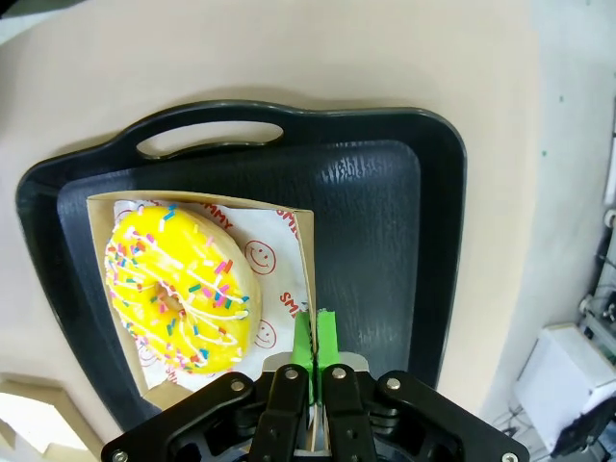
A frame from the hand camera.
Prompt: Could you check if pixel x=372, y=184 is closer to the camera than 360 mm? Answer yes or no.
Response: Yes.

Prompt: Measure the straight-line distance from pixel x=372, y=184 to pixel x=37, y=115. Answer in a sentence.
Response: The real-world distance between pixel x=372, y=184 and pixel x=37, y=115 is approximately 235 mm.

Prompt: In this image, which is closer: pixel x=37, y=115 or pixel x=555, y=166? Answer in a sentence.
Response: Of pixel x=37, y=115 and pixel x=555, y=166, the lower depth value goes to pixel x=37, y=115.

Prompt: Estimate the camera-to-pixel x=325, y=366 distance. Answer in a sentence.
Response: The distance from the camera to pixel x=325, y=366 is 108 mm.

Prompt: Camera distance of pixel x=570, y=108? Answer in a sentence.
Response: The estimated depth of pixel x=570, y=108 from the camera is 1015 mm.

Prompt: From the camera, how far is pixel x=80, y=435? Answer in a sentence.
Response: Relative to the camera, pixel x=80, y=435 sits at a depth of 286 mm.

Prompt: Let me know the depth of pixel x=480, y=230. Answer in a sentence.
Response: Relative to the camera, pixel x=480, y=230 sits at a depth of 234 mm.

